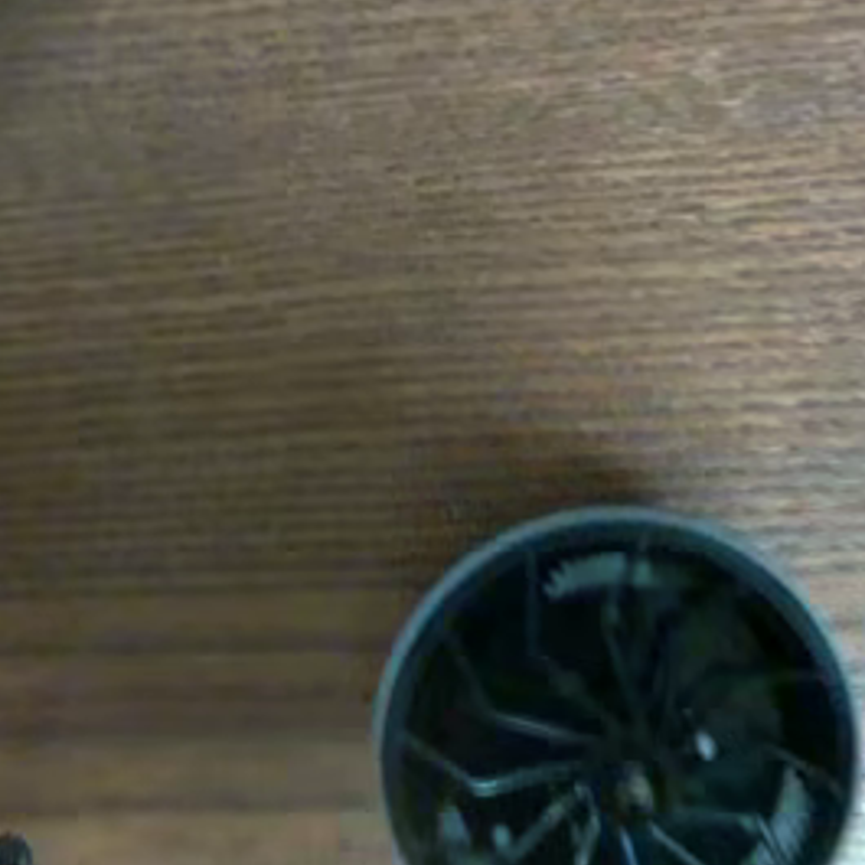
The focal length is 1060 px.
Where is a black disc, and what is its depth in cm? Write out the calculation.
Pixel: (615, 703)
Opposite edges: (380, 750), (853, 750)
Size in the image = 853 - 380 = 473 px
True size: about 5.0 cm
Distance = focal length * true size / size in the image = 1060 * 5.0 / 473 = 11.2 cm
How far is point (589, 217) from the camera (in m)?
0.138
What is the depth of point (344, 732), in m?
0.136
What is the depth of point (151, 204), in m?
0.140
